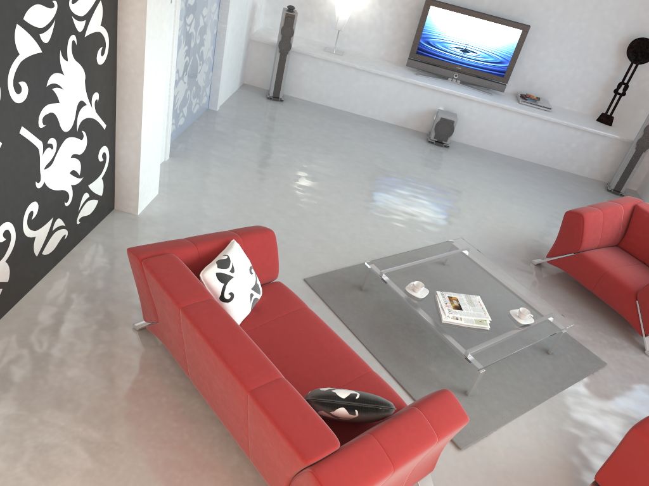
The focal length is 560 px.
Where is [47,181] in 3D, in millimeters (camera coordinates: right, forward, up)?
(-1702, 3458, 380)

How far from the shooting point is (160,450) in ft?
9.46

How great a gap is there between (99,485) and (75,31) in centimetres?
251

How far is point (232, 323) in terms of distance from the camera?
271cm

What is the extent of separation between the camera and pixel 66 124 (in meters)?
3.49

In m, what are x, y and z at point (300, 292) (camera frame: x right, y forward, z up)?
(-0.18, 4.20, -0.37)

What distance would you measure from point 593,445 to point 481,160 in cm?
437

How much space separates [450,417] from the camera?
2.61 m

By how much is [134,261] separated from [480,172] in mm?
4956

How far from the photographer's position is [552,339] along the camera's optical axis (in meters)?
4.39

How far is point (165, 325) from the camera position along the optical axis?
9.97ft

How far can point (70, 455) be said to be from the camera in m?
2.76

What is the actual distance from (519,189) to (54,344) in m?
5.34

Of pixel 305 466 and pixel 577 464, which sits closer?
pixel 305 466

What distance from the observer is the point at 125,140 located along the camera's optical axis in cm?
423

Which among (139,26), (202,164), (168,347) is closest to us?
(168,347)

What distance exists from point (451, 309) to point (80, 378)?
7.80ft

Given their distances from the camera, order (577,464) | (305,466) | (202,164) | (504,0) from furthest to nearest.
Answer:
(504,0), (202,164), (577,464), (305,466)

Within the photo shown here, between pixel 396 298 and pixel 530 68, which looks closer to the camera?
pixel 396 298

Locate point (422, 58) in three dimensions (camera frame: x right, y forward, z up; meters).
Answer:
(1.30, 7.47, 2.46)

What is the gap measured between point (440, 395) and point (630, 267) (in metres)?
3.05

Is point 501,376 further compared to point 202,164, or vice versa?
point 202,164

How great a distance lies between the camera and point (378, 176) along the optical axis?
616 cm
